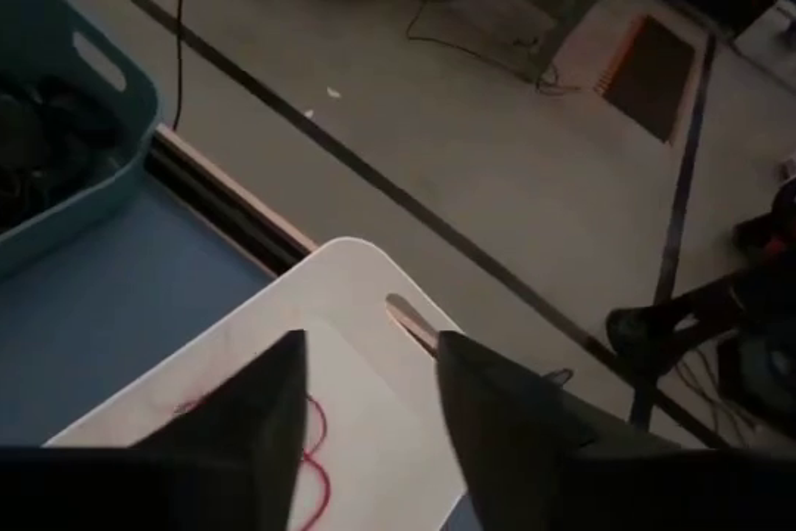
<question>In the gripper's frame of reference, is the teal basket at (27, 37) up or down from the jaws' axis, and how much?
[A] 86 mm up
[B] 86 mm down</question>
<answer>A</answer>
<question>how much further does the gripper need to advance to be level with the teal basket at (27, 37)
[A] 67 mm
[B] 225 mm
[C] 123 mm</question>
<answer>B</answer>
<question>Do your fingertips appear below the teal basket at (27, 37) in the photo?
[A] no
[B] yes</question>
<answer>B</answer>
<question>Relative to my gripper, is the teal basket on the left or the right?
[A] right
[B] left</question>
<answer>B</answer>
